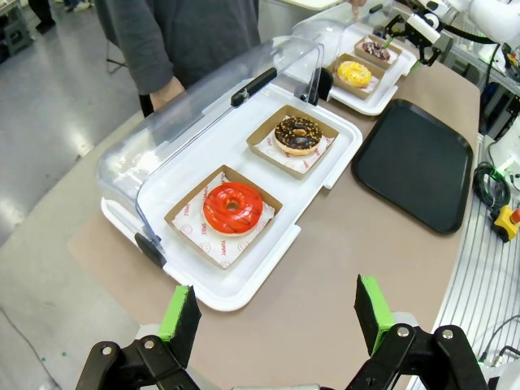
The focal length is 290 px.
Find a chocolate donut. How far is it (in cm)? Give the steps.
Position in the image: (296, 134)
Endpoints: (275, 136), (321, 136)
Size in the image = 321 − 275 = 46 px
Real size ≈ 9.2 cm
Depth = focal length × real size ÷ size in the image = 290 × 9.2 ÷ 46 = 58.0 cm
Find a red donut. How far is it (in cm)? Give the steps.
Position in the image: (233, 206)
Endpoints: (207, 196), (257, 221)
Size in the image = √((257 − 207)² + (221 − 196)²) = 56 px
Real size ≈ 8.9 cm
Depth = focal length × real size ÷ size in the image = 290 × 8.9 ÷ 56 = 46.1 cm
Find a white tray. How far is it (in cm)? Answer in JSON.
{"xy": [228, 288], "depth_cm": 41.8}
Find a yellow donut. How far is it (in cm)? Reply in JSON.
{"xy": [354, 73], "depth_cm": 69.3}
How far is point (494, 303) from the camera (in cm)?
55.8
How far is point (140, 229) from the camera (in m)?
0.385
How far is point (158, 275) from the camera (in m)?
0.436
